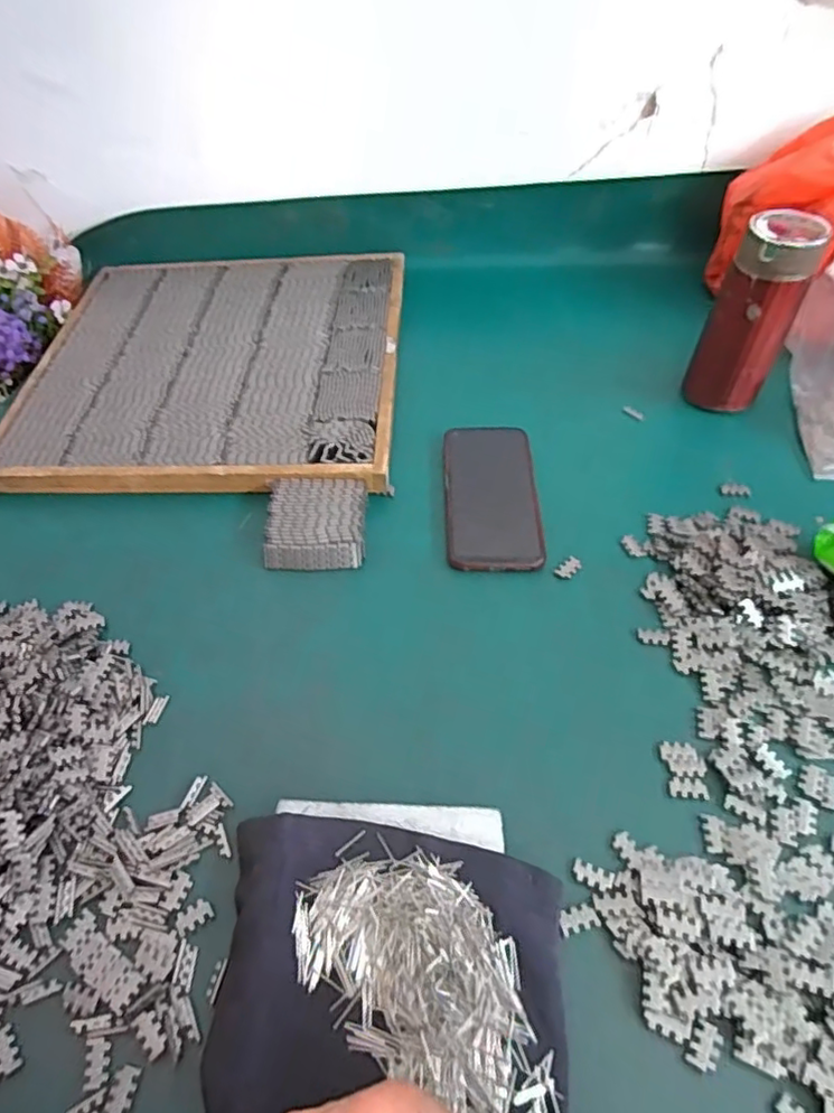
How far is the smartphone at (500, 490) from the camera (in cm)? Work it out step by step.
Opposite edges: (496, 427), (495, 572)
Real size across the line of sight ≈ 12.8 cm
Size in pixels = sqrt((496 - 495)^2 + (572 - 427)^2) = 145 px
Focal length ≈ 650 px
Depth = focal length * real size / size in pixels = 650 * 12.8 / 145 = 57.4 cm
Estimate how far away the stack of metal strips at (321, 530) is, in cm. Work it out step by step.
Opposite edges: (264, 526), (365, 526)
Real size across the line of sight ≈ 8.7 cm
Size in pixels = 365 - 264 = 101 px
Depth = focal length * real size / size in pixels = 650 * 8.7 / 101 = 56.0 cm
